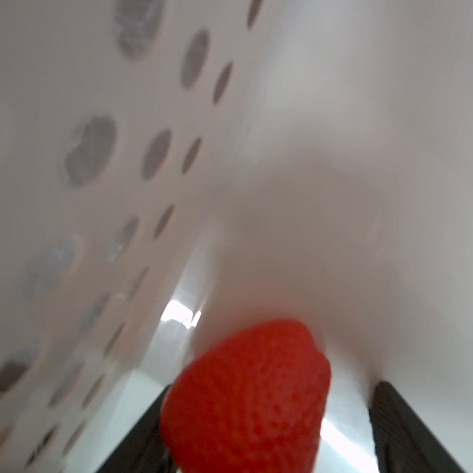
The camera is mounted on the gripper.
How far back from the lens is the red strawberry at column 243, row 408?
74 millimeters
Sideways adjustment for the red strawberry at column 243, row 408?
9 millimeters to the left
